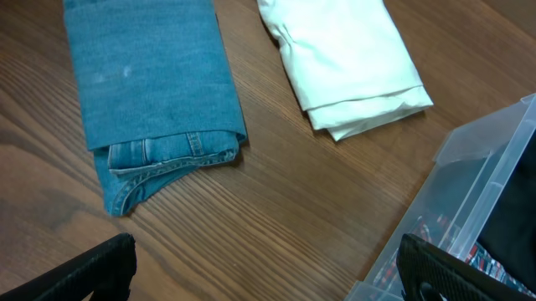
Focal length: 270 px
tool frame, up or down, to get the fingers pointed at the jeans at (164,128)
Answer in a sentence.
For pointing at the jeans at (164,128), the required vertical shift in the gripper frame is down.
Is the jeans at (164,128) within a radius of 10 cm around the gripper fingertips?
no
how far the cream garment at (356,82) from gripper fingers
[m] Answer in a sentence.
The cream garment at (356,82) sits 0.305 m from the gripper's fingertips.
